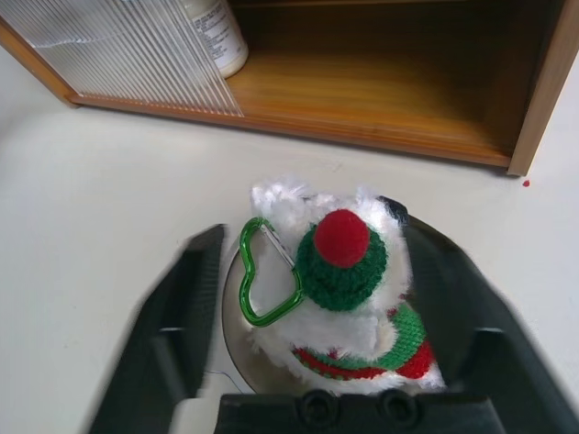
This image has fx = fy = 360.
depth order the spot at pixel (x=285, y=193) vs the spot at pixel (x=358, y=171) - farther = The spot at pixel (x=358, y=171).
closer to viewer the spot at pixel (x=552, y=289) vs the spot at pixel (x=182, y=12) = The spot at pixel (x=552, y=289).
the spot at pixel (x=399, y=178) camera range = 245 millimeters.
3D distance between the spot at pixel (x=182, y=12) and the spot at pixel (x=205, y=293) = 226 millimeters.
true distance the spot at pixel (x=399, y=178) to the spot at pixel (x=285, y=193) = 119 millimeters.
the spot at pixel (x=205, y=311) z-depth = 85 millimeters.
